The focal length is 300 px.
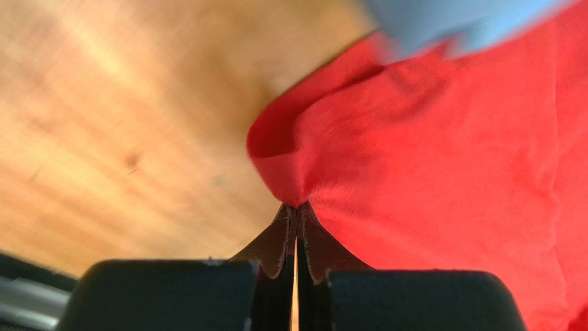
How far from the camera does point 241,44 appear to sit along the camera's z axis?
142mm

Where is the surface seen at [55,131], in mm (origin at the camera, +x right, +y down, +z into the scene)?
(-114, -17, 138)

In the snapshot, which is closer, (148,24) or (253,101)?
(148,24)

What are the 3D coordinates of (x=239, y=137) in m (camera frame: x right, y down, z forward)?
(-0.033, -0.017, 0.167)

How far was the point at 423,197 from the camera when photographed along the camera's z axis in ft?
0.631

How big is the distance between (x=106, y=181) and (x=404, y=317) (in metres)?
0.171

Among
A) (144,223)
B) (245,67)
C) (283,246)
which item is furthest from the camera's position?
(144,223)

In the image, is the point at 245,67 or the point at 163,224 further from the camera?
the point at 163,224

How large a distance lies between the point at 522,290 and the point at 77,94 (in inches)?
15.00

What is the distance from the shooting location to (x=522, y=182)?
0.204 meters

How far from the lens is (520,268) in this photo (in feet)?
0.859

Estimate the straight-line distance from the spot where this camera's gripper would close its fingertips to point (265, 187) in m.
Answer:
0.046

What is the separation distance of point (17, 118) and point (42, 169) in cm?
2.7

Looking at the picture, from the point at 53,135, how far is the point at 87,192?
3.5cm

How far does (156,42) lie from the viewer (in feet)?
0.430

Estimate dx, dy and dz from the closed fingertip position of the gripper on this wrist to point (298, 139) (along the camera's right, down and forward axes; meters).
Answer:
(0.001, -0.034, 0.012)

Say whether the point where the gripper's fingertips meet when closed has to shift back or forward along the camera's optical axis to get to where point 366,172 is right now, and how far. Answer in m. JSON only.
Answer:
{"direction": "forward", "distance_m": 0.027}

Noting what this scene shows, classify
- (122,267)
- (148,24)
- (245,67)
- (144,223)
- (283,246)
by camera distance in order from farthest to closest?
(144,223) → (245,67) → (148,24) → (283,246) → (122,267)

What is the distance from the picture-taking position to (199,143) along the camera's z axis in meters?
0.162

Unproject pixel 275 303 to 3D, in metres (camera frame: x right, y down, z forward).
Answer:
(-0.004, 0.022, 0.049)

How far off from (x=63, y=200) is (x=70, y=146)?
3.4 cm

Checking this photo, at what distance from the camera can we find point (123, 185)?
16.2 cm

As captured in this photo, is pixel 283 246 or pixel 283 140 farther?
pixel 283 140

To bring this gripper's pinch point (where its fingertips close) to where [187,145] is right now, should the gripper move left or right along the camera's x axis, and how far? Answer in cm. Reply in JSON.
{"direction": "left", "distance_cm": 5.9}

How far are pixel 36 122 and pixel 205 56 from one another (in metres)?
0.082

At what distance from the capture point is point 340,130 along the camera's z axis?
165 millimetres

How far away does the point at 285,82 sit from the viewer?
0.517 feet
